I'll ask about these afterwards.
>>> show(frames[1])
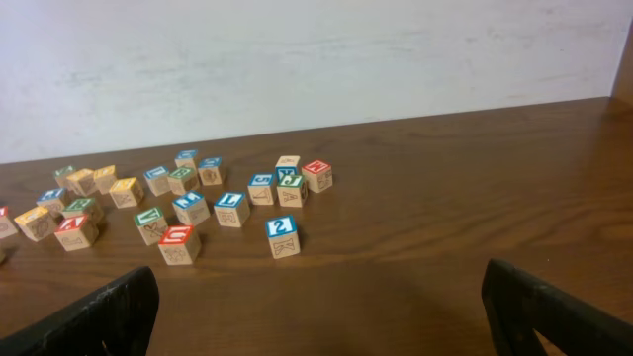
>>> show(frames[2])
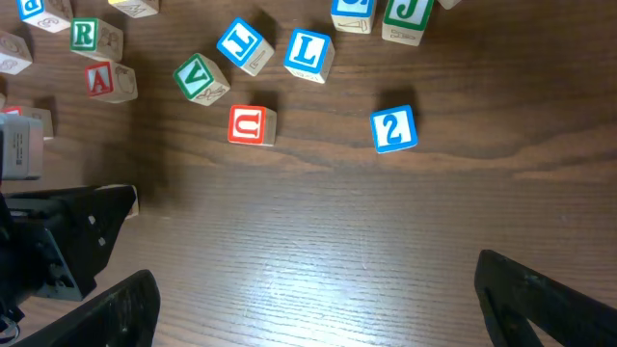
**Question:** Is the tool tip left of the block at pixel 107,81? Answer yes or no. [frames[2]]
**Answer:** No.

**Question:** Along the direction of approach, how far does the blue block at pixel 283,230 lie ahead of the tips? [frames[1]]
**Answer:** It's 8.0 in.

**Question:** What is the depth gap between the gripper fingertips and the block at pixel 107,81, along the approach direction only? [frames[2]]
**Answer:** Around 8.4 in forward.

